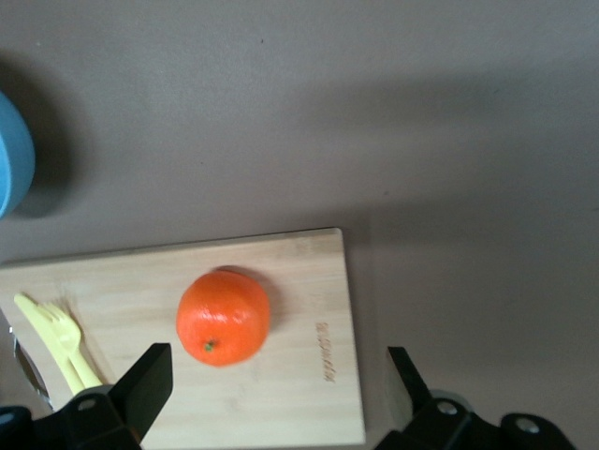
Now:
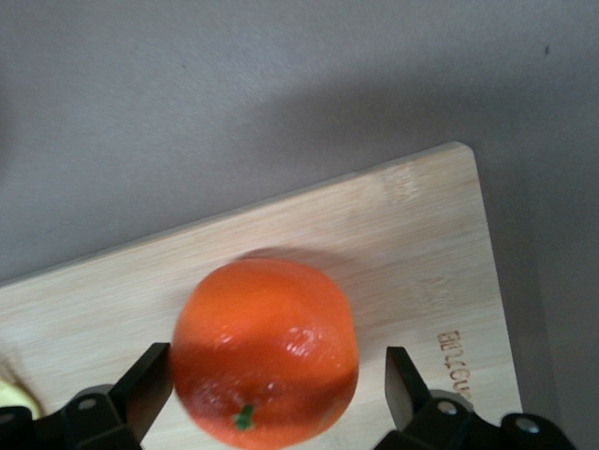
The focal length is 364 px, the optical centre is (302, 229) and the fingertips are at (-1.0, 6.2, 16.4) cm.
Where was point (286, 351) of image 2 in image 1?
[233, 320]
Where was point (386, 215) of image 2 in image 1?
[295, 259]
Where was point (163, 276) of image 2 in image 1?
[172, 270]
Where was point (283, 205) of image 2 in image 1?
[243, 245]
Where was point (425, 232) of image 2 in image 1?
[314, 271]
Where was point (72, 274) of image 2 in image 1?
[118, 260]
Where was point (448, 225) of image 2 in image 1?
[326, 269]
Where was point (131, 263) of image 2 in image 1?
[155, 261]
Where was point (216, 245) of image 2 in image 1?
[205, 259]
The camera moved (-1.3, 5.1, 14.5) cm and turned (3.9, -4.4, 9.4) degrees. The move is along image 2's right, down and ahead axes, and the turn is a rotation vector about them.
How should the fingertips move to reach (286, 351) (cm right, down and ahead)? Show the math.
In image 1: (233, 320)
Lens distortion: small
Corrected for the turn = (233, 320) rotated by (-3.9, 4.4, -9.4) degrees = (278, 354)
Disparity in x = 278 - 286 = -8 px, too small to triangulate
Estimated depth ≈ 12.3 cm
Right of the camera = (x - centre x) * depth / focal length = (286 - 302) * 12.3 / 364 = -0.5 cm
Down from the camera = (y - centre y) * depth / focal length = (351 - 229) * 12.3 / 364 = 4.1 cm
From the fingertips = (right, down, depth) - fingertips = (-0.5, 4.1, 12.3) - (-1.0, 6.2, 16.4) = (0.5, -2.1, -4.1) cm
Is that point where the fingertips would close? no
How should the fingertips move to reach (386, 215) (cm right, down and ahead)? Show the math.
In image 1: (295, 259)
Lens distortion: small
Corrected for the turn = (295, 259) rotated by (-3.9, 4.4, -9.4) degrees = (330, 283)
Disparity in y = 283 - 215 = 68 px
Pixels from centre = 283 - 229 = 54 px
Depth = (focal length * move down - pixels from centre * move ahead) / disparity = (364 * 5.1 - 54 * 14.5) / 68 = (1856.4 - 783) / 68 = 1073.4 / 68 = 15.8 cm
Right of the camera = (x - centre x) * depth / focal length = (386 - 302) * 15.8 / 364 = 3.6 cm
Down from the camera = (y - centre y) * depth / focal length = (215 - 229) * 15.8 / 364 = -0.6 cm
From the fingertips = (right, down, depth) - fingertips = (3.6, -0.6, 15.8) - (-1.0, 6.2, 16.4) = (4.6, -6.8, -0.6) cm
Is that point where the fingertips would close? no
